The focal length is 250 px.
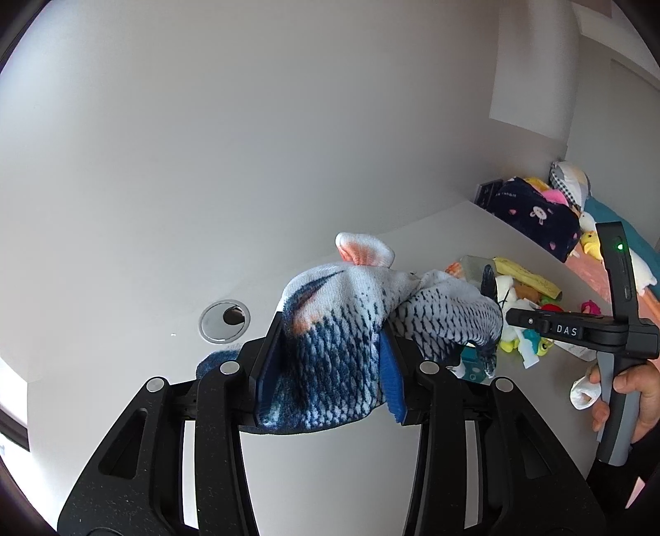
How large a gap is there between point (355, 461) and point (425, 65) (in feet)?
1.563

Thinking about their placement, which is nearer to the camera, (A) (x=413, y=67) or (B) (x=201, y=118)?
(B) (x=201, y=118)

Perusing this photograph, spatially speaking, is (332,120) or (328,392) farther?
(332,120)

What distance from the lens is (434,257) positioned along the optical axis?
367 millimetres

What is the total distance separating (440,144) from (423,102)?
0.304 ft

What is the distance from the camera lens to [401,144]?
0.325 metres

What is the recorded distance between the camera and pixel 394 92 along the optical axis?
0.271m

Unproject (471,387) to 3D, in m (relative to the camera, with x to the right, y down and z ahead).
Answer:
(0.048, 0.043, 0.071)

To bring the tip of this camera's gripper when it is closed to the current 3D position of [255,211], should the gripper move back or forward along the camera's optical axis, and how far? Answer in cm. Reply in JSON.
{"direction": "forward", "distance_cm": 13.8}

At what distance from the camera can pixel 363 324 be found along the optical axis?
106 millimetres

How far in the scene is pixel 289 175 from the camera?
26.8cm

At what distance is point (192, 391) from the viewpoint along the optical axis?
0.232ft

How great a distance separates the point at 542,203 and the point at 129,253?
826mm

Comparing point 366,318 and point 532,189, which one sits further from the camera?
point 532,189

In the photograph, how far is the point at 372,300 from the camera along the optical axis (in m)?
0.113

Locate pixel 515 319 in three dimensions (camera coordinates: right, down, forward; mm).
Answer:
(178, 55, 196)

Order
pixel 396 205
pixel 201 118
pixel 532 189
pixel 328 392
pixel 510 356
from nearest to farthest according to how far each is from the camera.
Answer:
pixel 328 392, pixel 201 118, pixel 510 356, pixel 396 205, pixel 532 189

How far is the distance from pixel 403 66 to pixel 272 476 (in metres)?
0.471

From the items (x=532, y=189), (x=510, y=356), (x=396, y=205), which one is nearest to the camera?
(x=510, y=356)

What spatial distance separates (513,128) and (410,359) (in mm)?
756

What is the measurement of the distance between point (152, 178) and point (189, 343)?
0.181 meters

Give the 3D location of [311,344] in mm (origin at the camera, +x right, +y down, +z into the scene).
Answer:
(-8, 33, 101)

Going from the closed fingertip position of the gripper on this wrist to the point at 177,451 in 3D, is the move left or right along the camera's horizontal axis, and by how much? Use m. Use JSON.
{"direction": "left", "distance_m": 0.049}

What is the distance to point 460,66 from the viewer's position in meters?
0.295

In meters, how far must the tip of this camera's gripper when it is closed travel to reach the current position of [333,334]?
0.029

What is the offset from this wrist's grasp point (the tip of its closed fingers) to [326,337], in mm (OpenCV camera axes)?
(-2, -4, -28)

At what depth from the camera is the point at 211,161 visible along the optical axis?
212mm
